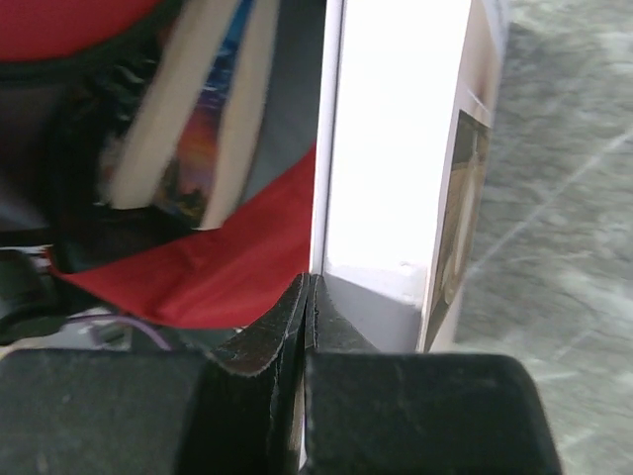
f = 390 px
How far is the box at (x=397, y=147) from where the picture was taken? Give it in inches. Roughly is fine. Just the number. 5
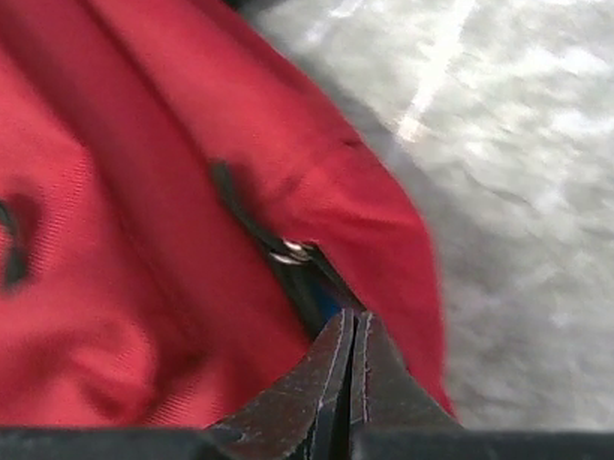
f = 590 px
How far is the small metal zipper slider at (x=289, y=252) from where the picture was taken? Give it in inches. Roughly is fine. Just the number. 8
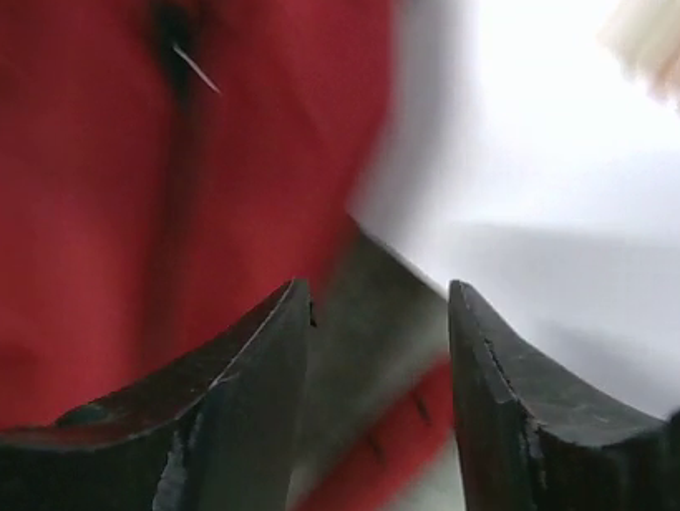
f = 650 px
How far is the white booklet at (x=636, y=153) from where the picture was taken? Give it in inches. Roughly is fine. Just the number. 7
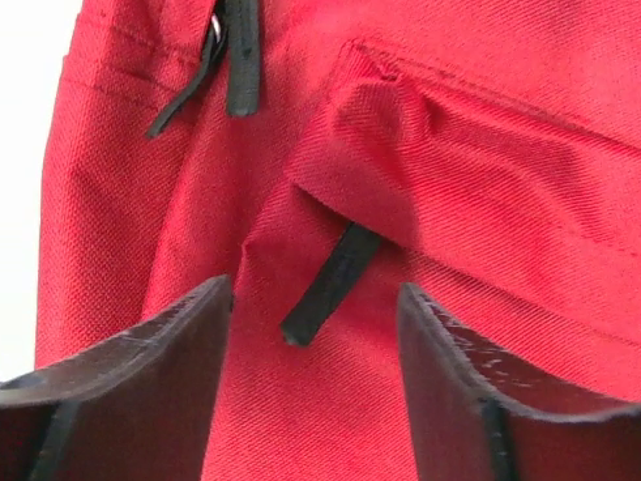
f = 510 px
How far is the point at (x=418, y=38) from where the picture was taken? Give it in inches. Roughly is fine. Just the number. 6
